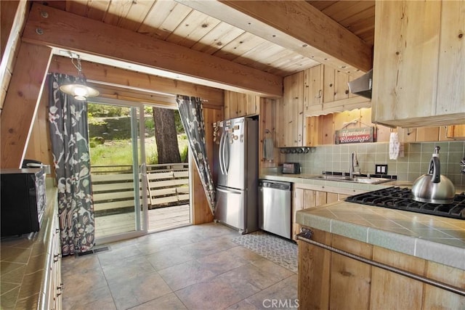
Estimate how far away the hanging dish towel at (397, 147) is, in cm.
247.5
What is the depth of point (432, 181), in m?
1.267
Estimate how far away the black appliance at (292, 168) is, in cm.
344.9
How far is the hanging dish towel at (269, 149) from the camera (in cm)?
345.5
